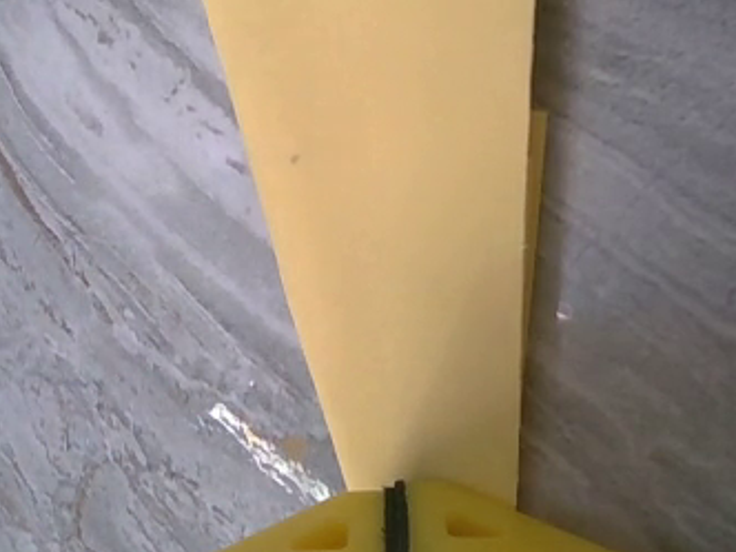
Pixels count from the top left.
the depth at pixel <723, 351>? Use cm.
I'd say 7 cm.
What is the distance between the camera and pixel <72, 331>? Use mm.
134 mm, roughly.
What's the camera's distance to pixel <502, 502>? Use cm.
The camera is 9 cm from pixel <502, 502>.
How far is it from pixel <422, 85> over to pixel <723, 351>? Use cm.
Roughly 4 cm in a straight line.
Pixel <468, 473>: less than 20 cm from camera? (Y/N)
Y
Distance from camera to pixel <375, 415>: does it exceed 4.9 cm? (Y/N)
Y
